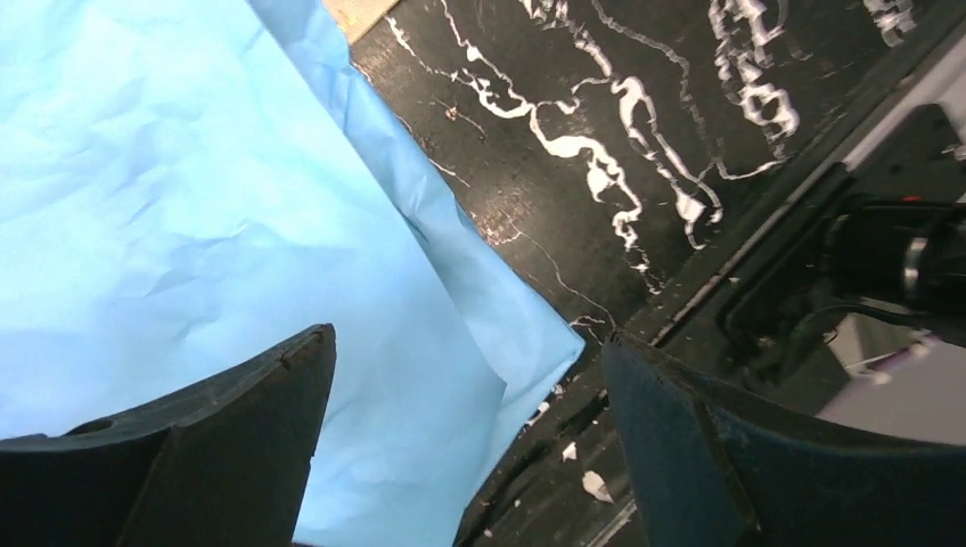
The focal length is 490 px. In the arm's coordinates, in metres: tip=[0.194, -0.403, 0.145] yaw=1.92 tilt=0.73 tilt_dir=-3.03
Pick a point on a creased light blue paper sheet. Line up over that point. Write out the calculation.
Creased light blue paper sheet: pixel (229, 210)
Where the gripper would land: (437, 293)
Offset right in the image: about -0.086 m
Offset up in the image: about 0.037 m
Image right, in the arm's axes = (cos(yaw), sin(yaw)) = (cos(1.92), sin(1.92)) = (-0.342, 0.940)
Image up, in the arm's axes = (-sin(yaw), cos(yaw)) = (-0.940, -0.342)
Move = offset right * image right + offset up * image up = -0.086 * (-0.342, 0.940) + 0.037 * (-0.940, -0.342) = (-0.005, -0.093) m
Target = tip + move = (0.194, -0.403) + (-0.005, -0.093) = (0.189, -0.496) m
Length of the move = sqrt((-0.005)^2 + (-0.093)^2) = 0.093 m
Lined up to begin with (within 0.02 m)? 0.093 >= 0.02, so no
